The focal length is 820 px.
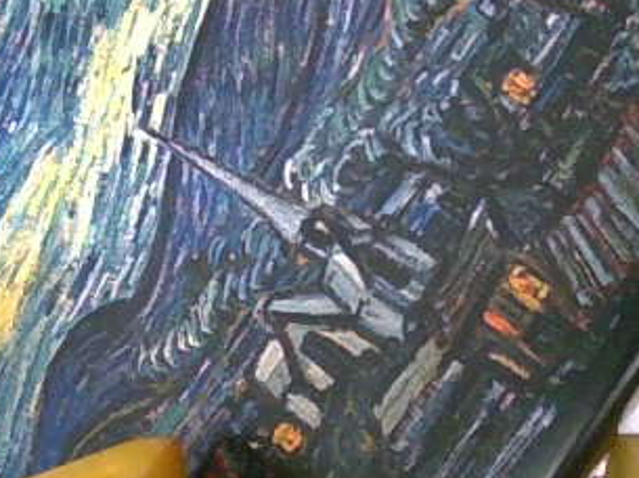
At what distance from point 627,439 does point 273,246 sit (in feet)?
0.148

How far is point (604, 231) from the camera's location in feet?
0.274

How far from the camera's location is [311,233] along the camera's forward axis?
97mm

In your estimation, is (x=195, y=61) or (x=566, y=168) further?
(x=195, y=61)

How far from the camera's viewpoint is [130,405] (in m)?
0.104

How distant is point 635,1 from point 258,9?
0.154 ft

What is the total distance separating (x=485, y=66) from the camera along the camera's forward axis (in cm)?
9.2

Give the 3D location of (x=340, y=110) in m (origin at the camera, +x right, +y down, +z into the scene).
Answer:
(0.003, -0.016, 0.098)

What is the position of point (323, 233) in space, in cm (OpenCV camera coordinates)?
(0.1, -0.1, 9.6)

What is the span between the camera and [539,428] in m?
0.083

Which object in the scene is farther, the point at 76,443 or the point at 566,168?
the point at 76,443

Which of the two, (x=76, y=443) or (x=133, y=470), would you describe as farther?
(x=76, y=443)

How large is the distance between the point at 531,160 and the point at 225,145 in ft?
0.127

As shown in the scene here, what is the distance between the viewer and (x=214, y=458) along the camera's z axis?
0.097 m

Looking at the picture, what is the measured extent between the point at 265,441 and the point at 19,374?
0.125 ft

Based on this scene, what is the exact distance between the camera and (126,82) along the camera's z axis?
0.112m

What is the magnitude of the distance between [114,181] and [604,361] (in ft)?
0.217

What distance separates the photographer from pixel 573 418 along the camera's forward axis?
0.083 meters

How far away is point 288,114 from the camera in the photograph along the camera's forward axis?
0.330 feet

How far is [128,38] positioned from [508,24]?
0.053 m

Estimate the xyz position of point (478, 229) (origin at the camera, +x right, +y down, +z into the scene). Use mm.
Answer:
(18, -1, 89)
